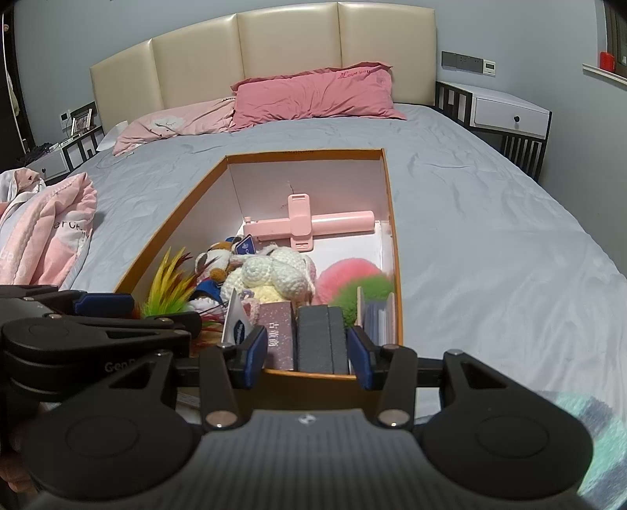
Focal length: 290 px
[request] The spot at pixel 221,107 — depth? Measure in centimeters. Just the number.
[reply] 109.2
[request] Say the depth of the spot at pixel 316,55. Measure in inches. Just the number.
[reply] 42.9
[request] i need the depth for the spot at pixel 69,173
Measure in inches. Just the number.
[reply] 43.6
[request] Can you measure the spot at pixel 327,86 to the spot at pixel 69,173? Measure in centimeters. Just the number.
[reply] 135.8
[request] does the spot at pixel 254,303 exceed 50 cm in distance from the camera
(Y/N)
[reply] N
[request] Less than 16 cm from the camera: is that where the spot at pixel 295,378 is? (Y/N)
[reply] Y
